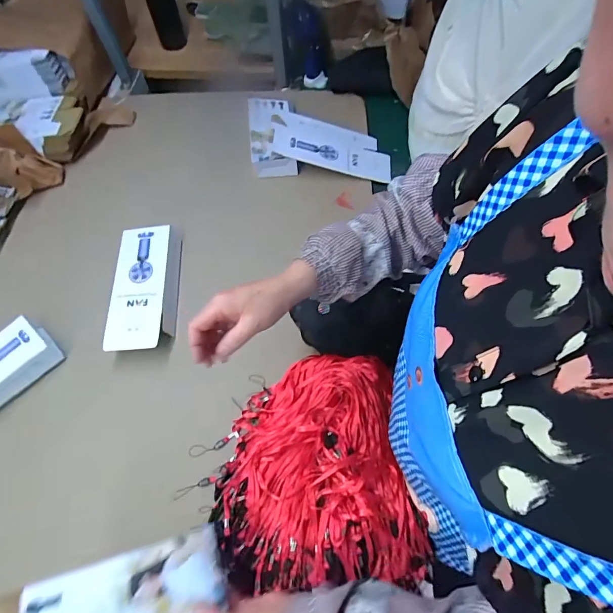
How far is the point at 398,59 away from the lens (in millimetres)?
903

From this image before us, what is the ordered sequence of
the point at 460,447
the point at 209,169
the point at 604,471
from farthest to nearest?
1. the point at 209,169
2. the point at 460,447
3. the point at 604,471

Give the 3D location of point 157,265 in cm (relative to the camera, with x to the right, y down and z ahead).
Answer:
(-28.2, -7.8, 70.5)

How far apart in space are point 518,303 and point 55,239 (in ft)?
3.572

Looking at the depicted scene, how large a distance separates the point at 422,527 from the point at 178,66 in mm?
1304

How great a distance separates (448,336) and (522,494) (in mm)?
119

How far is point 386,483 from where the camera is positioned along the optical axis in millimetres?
541

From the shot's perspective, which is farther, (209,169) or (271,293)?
(209,169)

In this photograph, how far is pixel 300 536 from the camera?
0.498 meters

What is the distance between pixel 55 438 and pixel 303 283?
1.891ft

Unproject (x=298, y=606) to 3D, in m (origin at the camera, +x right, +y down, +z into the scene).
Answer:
(-0.009, 0.314, 0.390)

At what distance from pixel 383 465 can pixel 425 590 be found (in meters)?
0.170

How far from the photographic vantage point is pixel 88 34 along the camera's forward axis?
2.916ft

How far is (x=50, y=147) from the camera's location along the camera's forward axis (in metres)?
0.843

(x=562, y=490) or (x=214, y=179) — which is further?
(x=214, y=179)

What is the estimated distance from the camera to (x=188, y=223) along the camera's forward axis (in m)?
1.100

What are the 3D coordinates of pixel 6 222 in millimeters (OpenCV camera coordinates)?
(-654, -182, 810)

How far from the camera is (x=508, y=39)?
0.520 m

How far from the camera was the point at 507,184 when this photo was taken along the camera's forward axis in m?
0.271

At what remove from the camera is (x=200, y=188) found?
1.077 m

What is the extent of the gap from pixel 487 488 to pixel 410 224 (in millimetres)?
289

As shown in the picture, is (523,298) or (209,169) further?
(209,169)

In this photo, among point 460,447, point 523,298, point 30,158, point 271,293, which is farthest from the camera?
point 30,158
